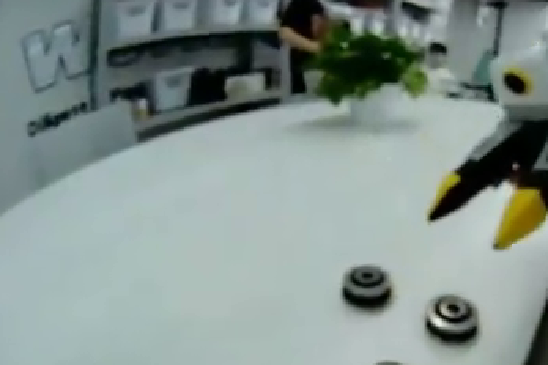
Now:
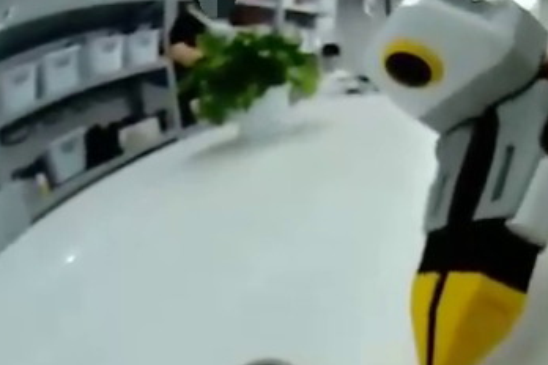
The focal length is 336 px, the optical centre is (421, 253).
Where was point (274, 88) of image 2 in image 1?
[388, 85]
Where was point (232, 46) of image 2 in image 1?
[357, 42]
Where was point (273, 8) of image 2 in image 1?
out of view
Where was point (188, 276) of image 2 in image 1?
[314, 214]
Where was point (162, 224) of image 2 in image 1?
[287, 174]
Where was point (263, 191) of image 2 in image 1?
[371, 170]
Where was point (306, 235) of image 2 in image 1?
[401, 208]
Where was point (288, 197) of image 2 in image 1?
[391, 180]
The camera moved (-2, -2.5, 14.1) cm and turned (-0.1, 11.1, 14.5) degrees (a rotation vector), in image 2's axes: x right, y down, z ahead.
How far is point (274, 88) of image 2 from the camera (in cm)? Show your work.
Match in image 1: (388, 85)
Lens distortion: too large to triangulate
Depth by eye ≈ 66.6 cm
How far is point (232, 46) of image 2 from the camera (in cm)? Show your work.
Match in image 1: (357, 42)
Lens distortion: too large to triangulate
Depth by eye ≈ 57.0 cm
